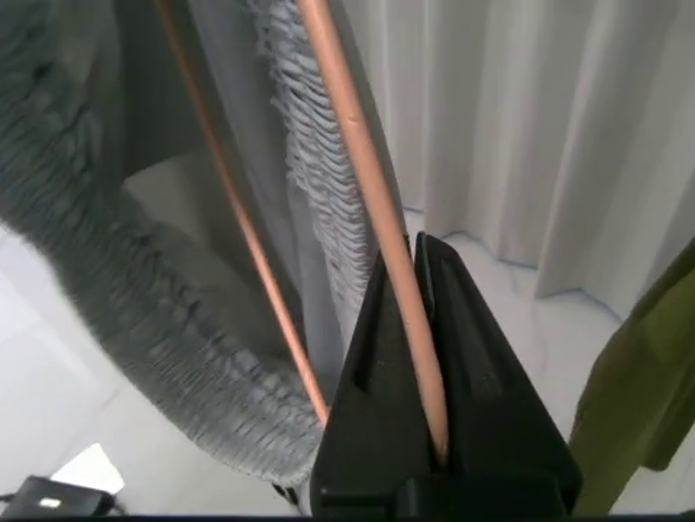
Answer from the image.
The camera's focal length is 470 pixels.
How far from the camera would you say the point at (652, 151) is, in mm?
977 millimetres.
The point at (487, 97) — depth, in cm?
125.4 centimetres.
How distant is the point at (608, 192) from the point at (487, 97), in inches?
16.0 inches.
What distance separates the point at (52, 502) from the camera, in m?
1.050 metres.
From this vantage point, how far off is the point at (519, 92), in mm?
1138 millimetres.
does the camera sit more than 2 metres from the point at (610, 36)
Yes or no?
No.
